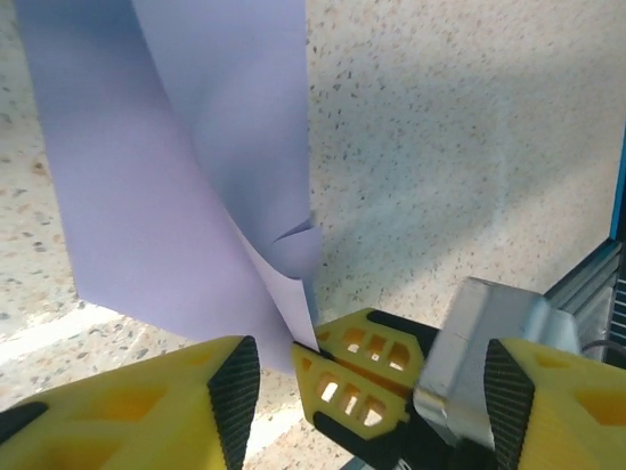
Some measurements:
Input: In this wrist-cam shot, is the paper located at [155, 167] on the left or the right side of the fingers?
Output: left
Input: How far is the paper located at [155, 167] displaced vertically from the end effector's aim, in the end effector frame (cm)? Number only. Count up as positive.
Output: 0.9
Input: Tool tip moves 17 cm along its heading. Still short of the paper located at [155, 167] afterwards? Yes or no?
Output: No.
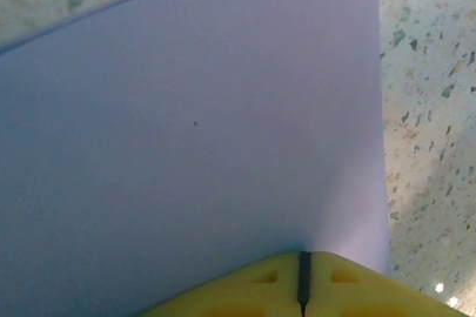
Input: In this wrist-cam shot, is the paper located at [186, 134] on the left or the right side of the fingers?
Output: left
Input: How far is the paper located at [186, 134] displaced vertically from the end effector's aim, in the end effector frame (cm)? Number only. Positive means up.
Output: 4.1
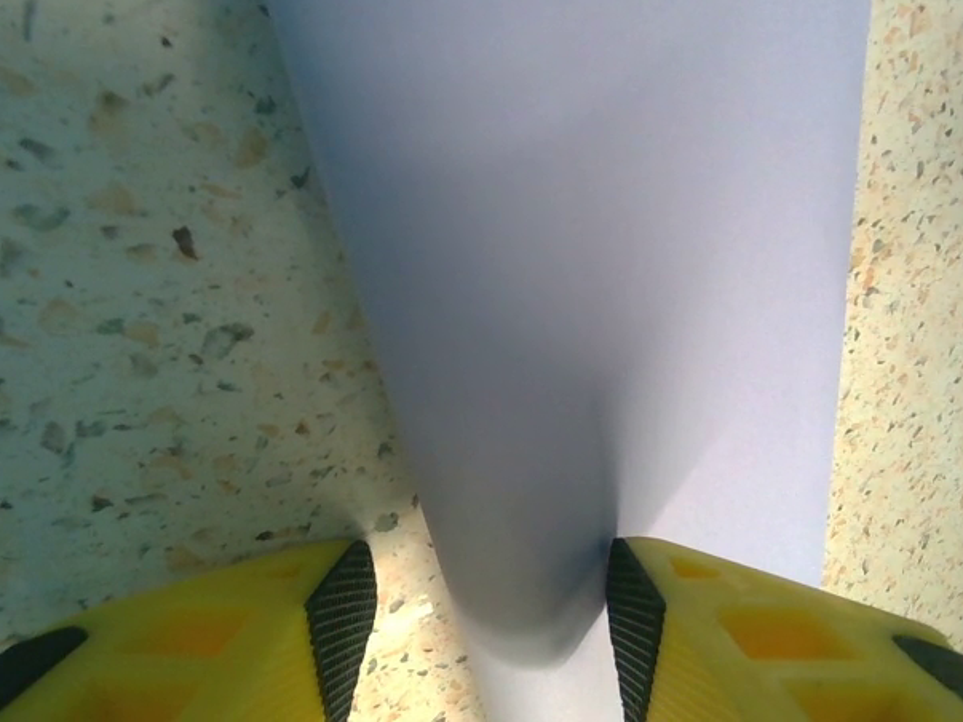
Input: In this wrist-cam shot, is the paper located at [588, 162] on the left or the right side of the fingers?
Output: right
Input: How far is the paper located at [588, 162] displaced vertically from the end effector's aim, in the end effector frame (cm)? Number only. Positive means up.
Output: 5.6
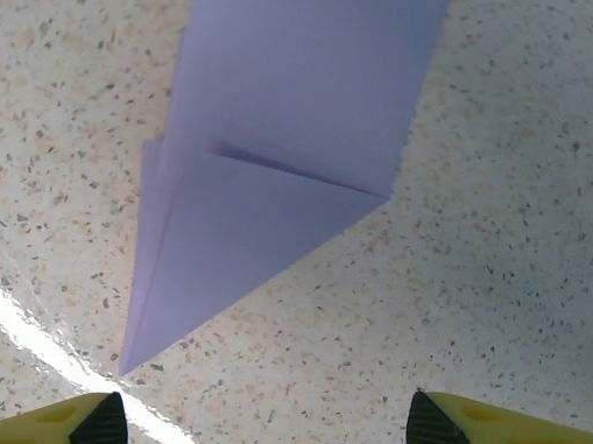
Input: In this wrist-cam shot, is the paper located at [303, 60] on the left or the right side of the fingers?
Output: right
Input: How far is the paper located at [303, 60] displaced vertically from the end effector's aim, in the end effector frame (cm)? Number only. Count up as positive.
Output: 5.8
